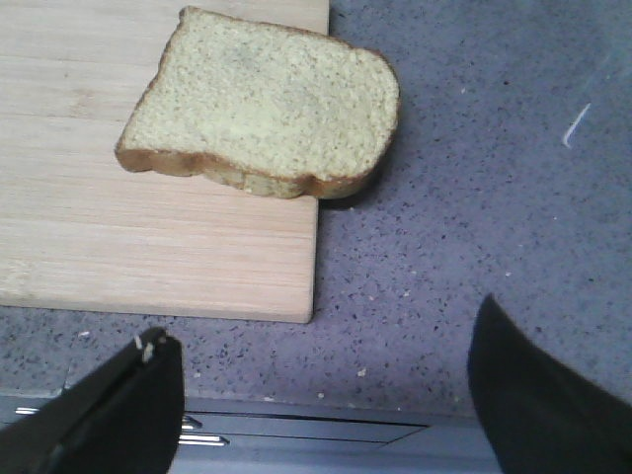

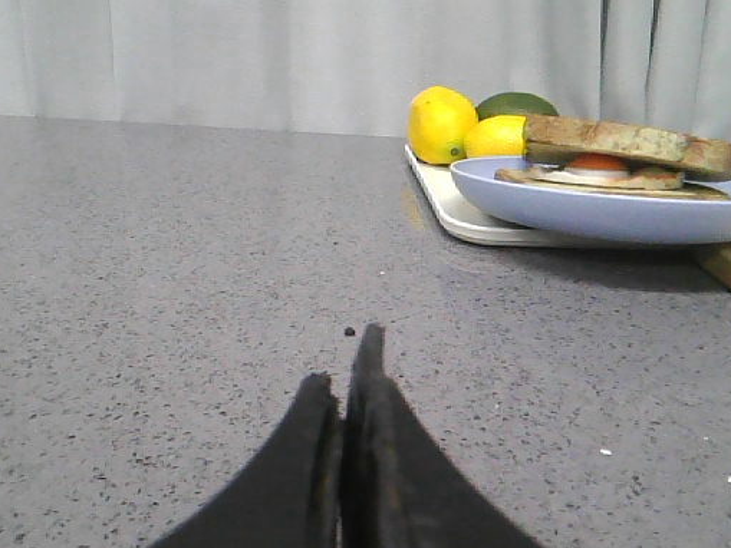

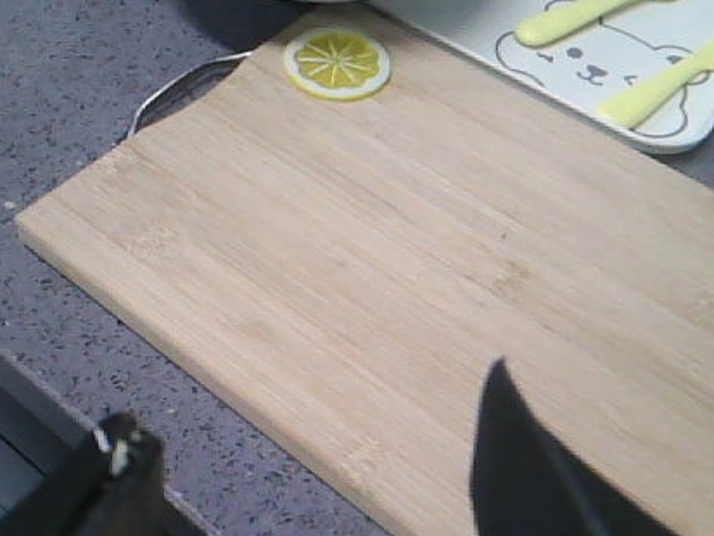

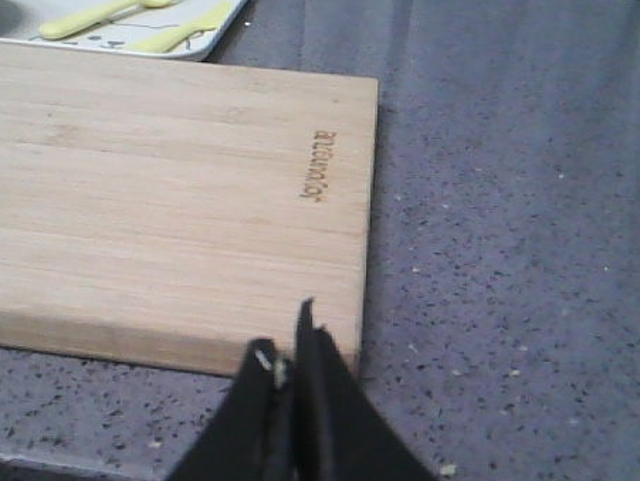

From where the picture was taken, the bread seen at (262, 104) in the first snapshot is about 0.274 m away.
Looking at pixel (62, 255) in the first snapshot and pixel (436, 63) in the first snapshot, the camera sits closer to pixel (62, 255) in the first snapshot.
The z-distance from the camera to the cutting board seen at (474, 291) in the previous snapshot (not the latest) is 0.375 m.
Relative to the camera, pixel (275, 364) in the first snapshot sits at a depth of 0.239 m.
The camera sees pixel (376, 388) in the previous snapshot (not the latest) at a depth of 0.339 m.
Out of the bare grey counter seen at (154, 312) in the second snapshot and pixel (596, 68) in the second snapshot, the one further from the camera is pixel (596, 68) in the second snapshot.
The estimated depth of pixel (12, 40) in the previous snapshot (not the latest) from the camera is 0.461 m.
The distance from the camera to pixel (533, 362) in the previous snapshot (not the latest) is 0.357 m.
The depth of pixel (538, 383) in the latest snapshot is 0.227 m.
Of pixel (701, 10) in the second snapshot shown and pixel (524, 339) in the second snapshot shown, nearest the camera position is pixel (524, 339) in the second snapshot shown.
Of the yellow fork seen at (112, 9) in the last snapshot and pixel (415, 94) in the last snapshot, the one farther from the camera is the yellow fork seen at (112, 9) in the last snapshot.
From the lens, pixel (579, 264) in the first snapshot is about 0.270 m away.
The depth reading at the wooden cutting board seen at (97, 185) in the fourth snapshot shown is 0.276 m.
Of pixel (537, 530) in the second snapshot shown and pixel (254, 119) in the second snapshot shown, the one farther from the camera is pixel (254, 119) in the second snapshot shown.
